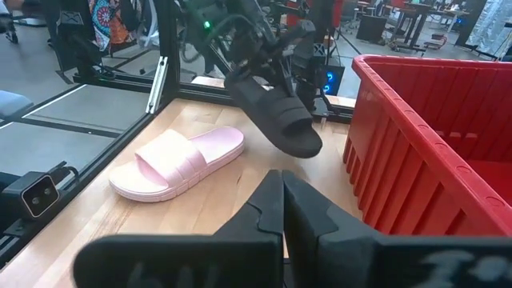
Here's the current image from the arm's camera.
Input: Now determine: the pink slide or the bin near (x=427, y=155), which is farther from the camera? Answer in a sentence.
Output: The pink slide sits farther back.
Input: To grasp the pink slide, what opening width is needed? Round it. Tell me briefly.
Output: Something like 11 cm.
